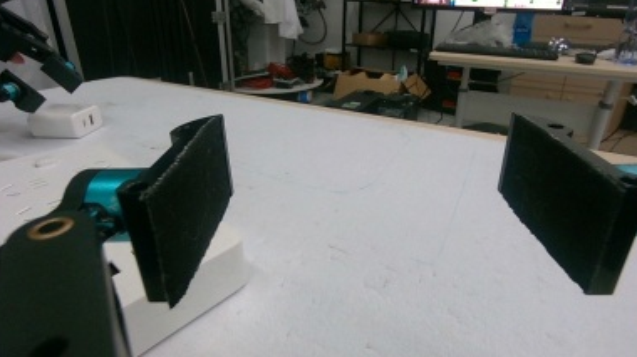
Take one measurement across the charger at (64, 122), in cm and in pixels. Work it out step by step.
Physical span ≈ 3.9 cm
Edge pixels: (64, 104), (64, 138)
Apparent span = 138 - 104 = 34 px
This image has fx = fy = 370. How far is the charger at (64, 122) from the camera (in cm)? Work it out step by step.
Distance from the camera = focal length × physical span / apparent span = 370 × 3.9 / 34 = 42.4 cm
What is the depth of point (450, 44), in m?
1.475
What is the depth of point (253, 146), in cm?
38.7
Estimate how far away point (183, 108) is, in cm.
51.1
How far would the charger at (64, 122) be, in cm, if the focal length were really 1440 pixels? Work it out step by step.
Distance from the camera = focal length × physical span / apparent span = 1440 × 3.9 / 34 = 165.2 cm
